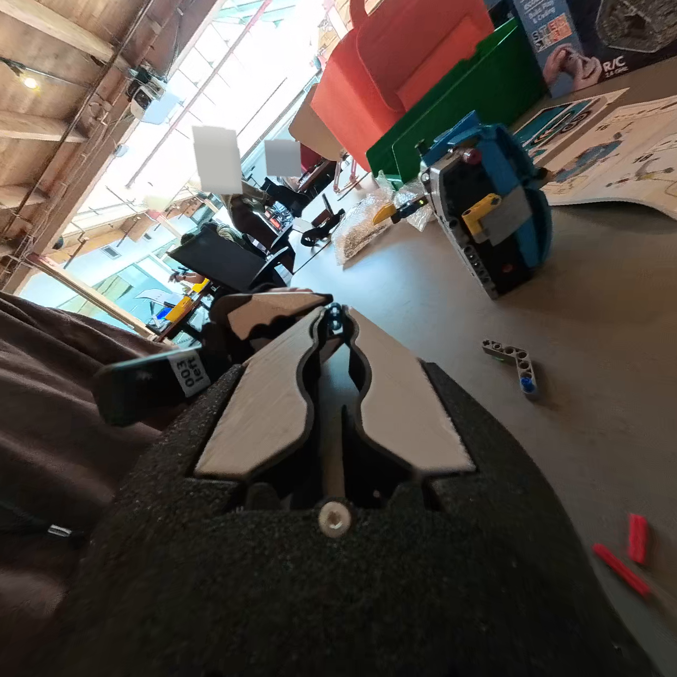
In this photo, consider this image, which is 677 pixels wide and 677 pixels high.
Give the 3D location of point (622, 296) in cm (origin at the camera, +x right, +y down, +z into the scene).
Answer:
(16.9, -2.5, 16.9)

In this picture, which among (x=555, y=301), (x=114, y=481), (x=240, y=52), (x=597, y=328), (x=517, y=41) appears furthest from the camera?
(x=240, y=52)

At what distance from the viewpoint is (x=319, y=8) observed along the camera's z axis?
4.517m

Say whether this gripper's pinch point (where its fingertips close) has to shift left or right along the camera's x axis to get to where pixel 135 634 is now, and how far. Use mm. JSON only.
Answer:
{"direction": "left", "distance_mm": 27}

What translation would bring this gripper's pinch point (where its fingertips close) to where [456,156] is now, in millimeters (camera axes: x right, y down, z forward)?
(75, -99, 27)

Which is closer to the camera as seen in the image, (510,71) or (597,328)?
(597,328)

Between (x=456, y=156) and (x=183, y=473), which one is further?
(x=456, y=156)

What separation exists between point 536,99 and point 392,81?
276 mm

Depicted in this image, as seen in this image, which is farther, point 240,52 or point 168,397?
point 240,52

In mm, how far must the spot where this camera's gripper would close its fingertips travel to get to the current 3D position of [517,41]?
529

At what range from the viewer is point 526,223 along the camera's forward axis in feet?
0.655

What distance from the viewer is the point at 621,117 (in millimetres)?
274

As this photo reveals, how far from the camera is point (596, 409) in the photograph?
14.2 centimetres

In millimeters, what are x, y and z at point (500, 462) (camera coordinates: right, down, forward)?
(37, 28, 65)

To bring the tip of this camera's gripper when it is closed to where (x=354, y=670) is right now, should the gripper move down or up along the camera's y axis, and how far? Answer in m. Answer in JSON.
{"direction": "down", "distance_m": 0.058}

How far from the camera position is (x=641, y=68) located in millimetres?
311

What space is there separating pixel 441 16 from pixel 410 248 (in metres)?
0.514

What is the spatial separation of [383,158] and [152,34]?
536.4 cm

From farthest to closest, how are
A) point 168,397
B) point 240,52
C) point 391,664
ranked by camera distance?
point 240,52 → point 168,397 → point 391,664

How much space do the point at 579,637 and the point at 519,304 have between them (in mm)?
215

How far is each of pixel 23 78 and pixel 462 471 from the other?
525.1cm

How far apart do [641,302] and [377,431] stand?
18.8cm

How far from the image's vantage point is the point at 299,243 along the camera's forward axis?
1.050 m

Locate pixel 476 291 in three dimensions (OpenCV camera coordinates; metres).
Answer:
(0.125, -0.043, 0.257)

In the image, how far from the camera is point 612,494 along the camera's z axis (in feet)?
0.392

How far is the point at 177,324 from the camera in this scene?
3.217 m

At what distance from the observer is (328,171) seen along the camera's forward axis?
106.17 inches
